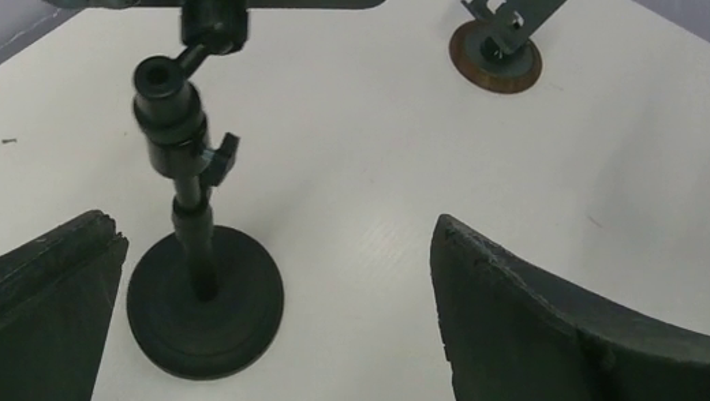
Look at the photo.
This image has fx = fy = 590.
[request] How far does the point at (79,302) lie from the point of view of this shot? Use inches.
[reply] I'd estimate 4.6 in.
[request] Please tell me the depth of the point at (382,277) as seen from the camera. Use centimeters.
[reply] Roughly 46.8 cm from the viewpoint.
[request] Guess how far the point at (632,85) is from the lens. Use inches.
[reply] Estimated at 24.5 in.
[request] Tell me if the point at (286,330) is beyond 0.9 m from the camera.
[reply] No
